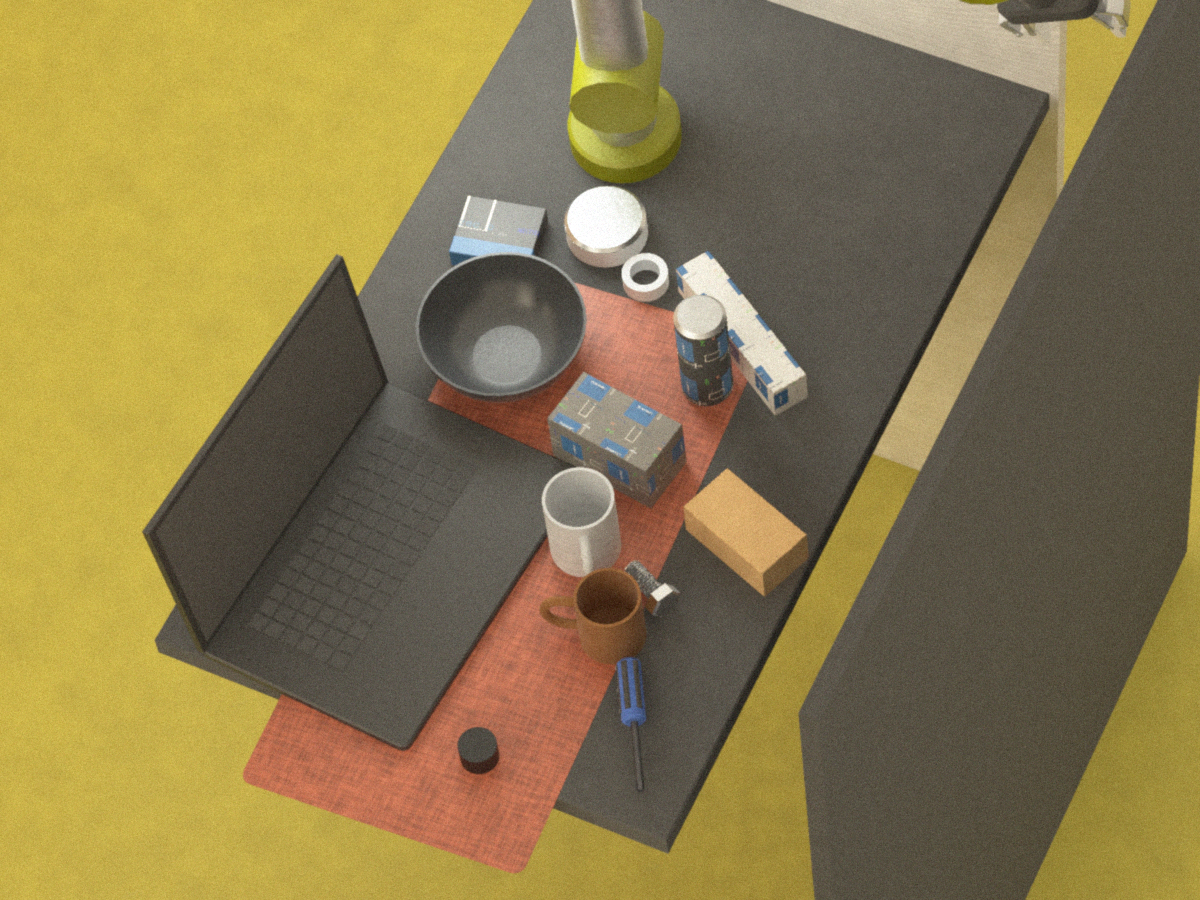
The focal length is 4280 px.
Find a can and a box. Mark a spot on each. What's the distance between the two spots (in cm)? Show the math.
Can: pixel (606, 226), depth ≈ 443.2 cm
Box: pixel (747, 336), depth ≈ 433.6 cm
Gap in the image plane ≈ 18.4 cm
Depth gap = 443.2 − 433.6 = 9.6 cm
Distance = √(gap in the image plane² + depth gap²) = √(18.4² + 9.6²) = 20.8 cm
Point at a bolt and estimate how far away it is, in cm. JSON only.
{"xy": [653, 590], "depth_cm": 421.3}
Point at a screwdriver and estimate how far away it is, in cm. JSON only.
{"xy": [632, 707], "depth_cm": 414.6}
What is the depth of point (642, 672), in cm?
417.8
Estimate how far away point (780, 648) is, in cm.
519.3
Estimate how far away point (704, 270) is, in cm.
438.3
